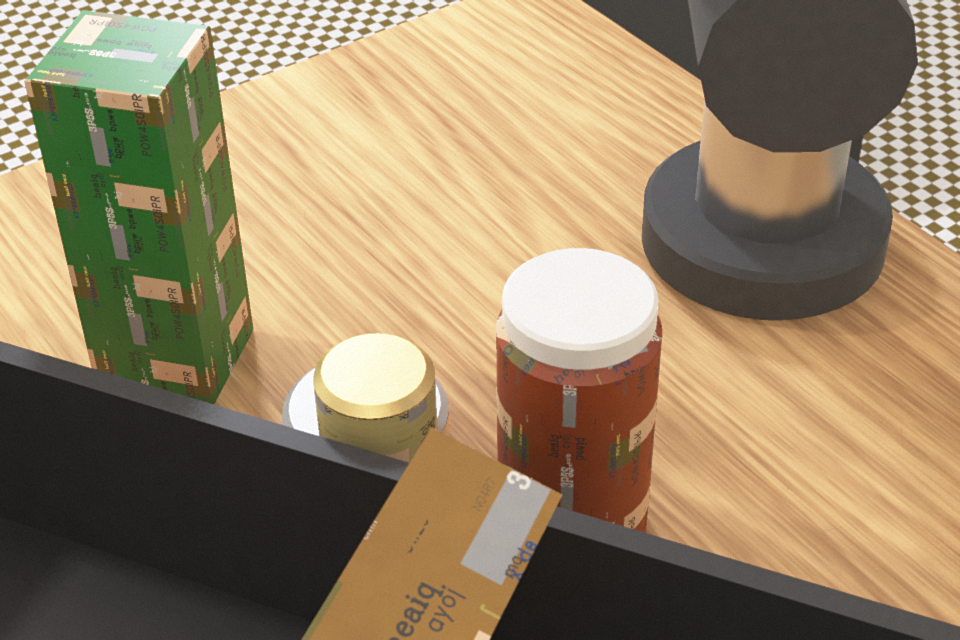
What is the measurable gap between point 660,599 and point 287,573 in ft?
0.61

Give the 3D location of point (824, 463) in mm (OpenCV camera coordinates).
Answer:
(178, 74, 844)

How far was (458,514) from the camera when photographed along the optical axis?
0.57m

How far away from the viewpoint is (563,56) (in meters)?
1.14

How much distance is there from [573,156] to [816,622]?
1.572 feet

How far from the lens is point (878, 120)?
0.85 metres

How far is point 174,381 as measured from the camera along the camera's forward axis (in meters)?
0.87

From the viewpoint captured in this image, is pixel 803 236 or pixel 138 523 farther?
pixel 803 236

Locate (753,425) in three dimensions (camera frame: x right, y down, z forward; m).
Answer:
(0.145, 0.056, 0.865)

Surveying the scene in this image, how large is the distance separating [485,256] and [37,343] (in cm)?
26.3

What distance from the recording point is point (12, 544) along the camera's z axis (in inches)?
31.74

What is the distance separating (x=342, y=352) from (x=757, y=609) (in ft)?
0.69

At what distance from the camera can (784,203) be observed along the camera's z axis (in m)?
0.91

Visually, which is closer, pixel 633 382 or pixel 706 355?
pixel 633 382

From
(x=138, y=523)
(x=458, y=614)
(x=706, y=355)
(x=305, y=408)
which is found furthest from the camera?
(x=706, y=355)

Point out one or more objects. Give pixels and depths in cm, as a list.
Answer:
- jar (581, 381): 69.9 cm

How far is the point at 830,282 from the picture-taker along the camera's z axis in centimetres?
91.0

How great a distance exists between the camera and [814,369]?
35.30 inches
